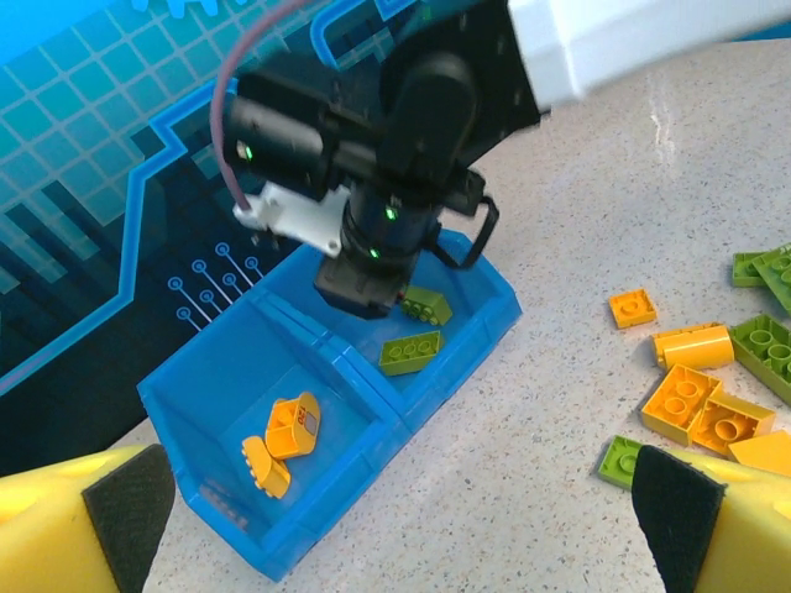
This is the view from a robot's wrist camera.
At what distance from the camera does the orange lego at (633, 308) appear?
~42.1 cm
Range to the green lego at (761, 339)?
~34.2 cm
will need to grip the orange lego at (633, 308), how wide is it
~3.2 cm
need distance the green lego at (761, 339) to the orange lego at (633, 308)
~9.8 cm
